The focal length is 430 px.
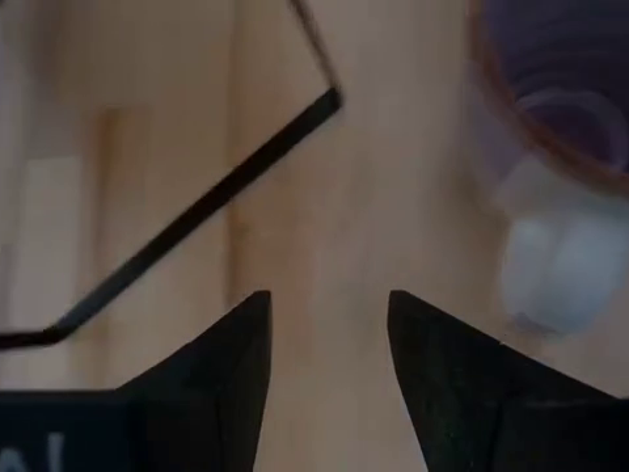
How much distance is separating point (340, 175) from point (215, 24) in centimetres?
11.4

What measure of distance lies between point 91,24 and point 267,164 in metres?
0.150

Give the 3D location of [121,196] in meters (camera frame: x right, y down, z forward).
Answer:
(-0.106, -0.022, 0.229)

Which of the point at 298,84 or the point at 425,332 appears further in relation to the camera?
the point at 298,84

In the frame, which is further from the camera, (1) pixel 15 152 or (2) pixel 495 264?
(1) pixel 15 152

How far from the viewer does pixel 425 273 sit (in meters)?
0.190

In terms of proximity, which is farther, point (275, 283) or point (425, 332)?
point (275, 283)

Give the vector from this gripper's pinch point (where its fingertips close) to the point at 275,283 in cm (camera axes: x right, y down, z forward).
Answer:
(-2.4, 0.3, 9.4)

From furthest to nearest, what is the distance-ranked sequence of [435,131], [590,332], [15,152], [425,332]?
[15,152] → [435,131] → [590,332] → [425,332]

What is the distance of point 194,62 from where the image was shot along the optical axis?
0.759 feet

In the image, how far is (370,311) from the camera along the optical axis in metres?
0.192

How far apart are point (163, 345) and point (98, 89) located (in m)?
0.153

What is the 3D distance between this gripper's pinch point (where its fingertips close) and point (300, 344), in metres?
0.092

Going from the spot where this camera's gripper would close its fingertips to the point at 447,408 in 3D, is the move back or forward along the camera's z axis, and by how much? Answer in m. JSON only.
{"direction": "back", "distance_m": 0.034}

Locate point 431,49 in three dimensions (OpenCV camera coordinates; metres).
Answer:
(0.056, -0.089, 0.205)

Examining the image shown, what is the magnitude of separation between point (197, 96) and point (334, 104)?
0.250 feet

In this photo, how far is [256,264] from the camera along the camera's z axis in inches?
8.15

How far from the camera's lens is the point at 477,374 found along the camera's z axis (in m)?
0.066

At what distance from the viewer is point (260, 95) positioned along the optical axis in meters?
0.220

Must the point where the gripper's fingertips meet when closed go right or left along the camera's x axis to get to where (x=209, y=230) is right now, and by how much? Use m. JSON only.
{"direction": "left", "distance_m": 0.060}

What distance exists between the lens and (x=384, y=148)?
202 mm

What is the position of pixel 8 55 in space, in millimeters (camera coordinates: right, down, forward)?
(-196, -115, 262)

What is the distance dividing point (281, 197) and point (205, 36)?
10.4 centimetres

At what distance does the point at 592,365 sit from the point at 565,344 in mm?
12

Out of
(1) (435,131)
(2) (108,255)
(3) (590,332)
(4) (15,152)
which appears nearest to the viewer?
(3) (590,332)

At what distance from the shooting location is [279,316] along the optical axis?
0.200m

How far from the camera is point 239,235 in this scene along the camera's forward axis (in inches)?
8.30
